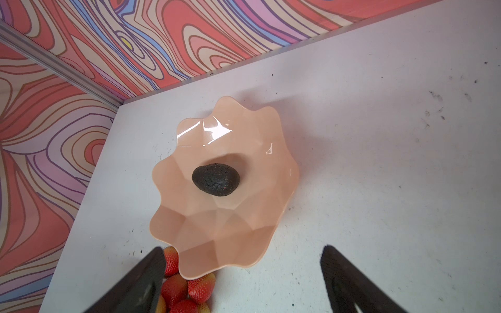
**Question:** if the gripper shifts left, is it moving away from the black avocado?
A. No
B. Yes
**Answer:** A

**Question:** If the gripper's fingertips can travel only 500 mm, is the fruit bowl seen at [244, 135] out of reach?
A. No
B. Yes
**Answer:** A

